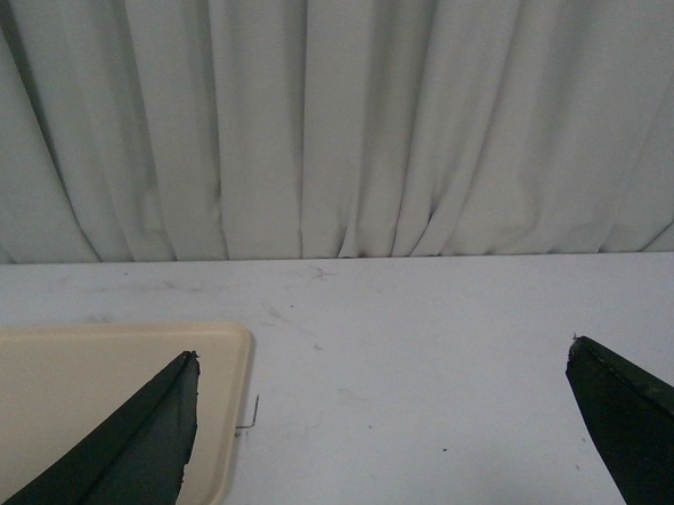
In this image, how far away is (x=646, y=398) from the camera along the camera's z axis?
0.078 meters

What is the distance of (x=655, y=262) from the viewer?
0.634 m

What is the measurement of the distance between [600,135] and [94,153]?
59.4 centimetres

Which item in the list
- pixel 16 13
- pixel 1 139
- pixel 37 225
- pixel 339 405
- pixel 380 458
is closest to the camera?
pixel 380 458

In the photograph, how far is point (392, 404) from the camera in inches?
16.54

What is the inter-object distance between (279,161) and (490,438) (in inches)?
14.40

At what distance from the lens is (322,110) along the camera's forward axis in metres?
0.496

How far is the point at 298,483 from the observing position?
1.151 feet

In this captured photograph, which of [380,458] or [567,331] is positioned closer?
[380,458]

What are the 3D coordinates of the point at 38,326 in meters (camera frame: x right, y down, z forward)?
(-0.344, 0.085, 0.512)

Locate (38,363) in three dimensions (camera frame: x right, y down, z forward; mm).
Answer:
(-309, 114, 459)

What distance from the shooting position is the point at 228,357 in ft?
1.538

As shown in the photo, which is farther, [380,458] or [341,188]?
[341,188]

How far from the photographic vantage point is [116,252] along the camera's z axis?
61.6 centimetres

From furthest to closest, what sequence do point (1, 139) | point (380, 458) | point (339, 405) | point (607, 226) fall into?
point (607, 226) > point (1, 139) > point (339, 405) > point (380, 458)

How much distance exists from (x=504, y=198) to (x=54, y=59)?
0.543m

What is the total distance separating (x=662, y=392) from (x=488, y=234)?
0.567m

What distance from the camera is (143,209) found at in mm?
568

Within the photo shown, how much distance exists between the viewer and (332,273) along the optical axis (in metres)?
0.607

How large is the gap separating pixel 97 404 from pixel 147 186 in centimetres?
26.2

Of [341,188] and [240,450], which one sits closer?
[240,450]

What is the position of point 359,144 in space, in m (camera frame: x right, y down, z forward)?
(0.026, -0.124, 0.522)

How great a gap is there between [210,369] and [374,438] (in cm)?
17.6
